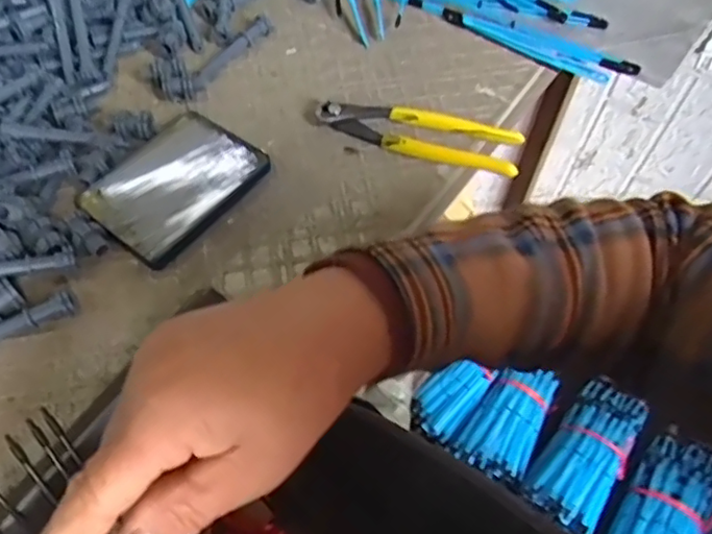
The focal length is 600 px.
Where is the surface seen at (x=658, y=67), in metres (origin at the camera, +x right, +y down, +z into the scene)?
(0.261, -0.173, 0.533)

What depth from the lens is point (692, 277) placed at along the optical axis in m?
0.27

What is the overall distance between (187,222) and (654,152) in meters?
0.63

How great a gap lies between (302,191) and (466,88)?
18.0cm

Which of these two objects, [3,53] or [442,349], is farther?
[3,53]

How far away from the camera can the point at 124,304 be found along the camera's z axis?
15.92 inches

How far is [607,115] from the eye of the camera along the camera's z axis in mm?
793

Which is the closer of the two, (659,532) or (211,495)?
(211,495)

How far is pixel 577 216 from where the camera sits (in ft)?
0.94

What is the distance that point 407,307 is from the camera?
0.23 meters

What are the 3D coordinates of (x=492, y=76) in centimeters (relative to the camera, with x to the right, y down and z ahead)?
(11.9, -16.7, 53.2)

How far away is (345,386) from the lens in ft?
0.71

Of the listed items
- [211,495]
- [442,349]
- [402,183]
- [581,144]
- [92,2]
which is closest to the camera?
[211,495]

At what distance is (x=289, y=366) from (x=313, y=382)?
0.01 metres

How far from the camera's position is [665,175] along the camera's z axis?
81.2cm

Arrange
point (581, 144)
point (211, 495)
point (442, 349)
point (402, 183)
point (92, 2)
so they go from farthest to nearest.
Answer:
1. point (581, 144)
2. point (92, 2)
3. point (402, 183)
4. point (442, 349)
5. point (211, 495)

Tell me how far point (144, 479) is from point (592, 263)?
8.00 inches

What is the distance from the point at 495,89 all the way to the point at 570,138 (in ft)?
1.23

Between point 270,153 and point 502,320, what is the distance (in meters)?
0.28

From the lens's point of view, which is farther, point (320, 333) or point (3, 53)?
point (3, 53)

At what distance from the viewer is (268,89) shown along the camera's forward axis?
52.0 cm

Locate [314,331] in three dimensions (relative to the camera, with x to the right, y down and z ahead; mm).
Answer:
(-15, 23, 218)

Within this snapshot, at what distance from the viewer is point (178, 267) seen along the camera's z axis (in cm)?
42.4
